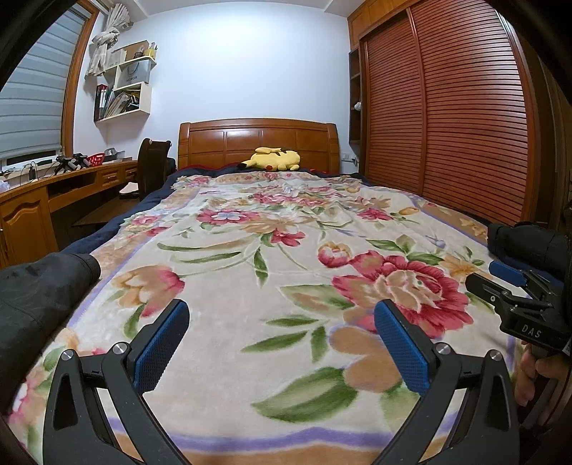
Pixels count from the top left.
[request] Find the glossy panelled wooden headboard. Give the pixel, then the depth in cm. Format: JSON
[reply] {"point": [257, 141], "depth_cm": 171.5}
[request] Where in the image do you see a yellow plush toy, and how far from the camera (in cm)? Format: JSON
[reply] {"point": [274, 159], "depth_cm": 159.6}
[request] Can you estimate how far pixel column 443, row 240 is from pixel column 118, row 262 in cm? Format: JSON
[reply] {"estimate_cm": 84.0}
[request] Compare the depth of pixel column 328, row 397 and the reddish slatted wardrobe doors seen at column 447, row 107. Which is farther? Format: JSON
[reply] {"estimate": "reddish slatted wardrobe doors seen at column 447, row 107"}
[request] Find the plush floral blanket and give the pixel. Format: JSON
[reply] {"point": [250, 258]}
